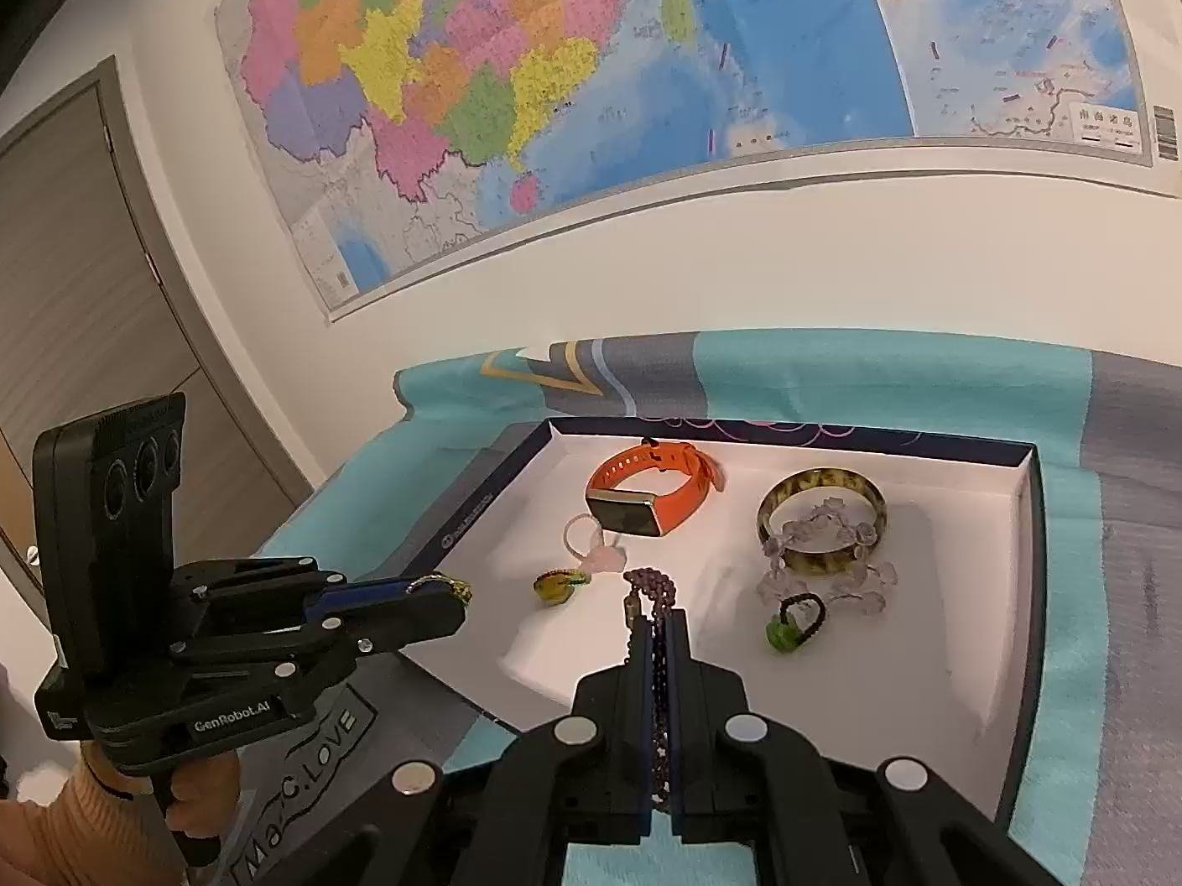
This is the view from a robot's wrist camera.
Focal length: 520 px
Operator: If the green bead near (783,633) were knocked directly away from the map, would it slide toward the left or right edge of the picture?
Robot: right
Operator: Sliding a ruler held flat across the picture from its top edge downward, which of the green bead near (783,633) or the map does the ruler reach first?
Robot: the map
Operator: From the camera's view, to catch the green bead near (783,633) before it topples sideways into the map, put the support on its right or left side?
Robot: left
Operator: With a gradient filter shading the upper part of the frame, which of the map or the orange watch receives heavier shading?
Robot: the map
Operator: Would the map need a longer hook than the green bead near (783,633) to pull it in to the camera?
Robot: yes
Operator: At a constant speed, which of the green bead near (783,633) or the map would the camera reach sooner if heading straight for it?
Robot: the green bead
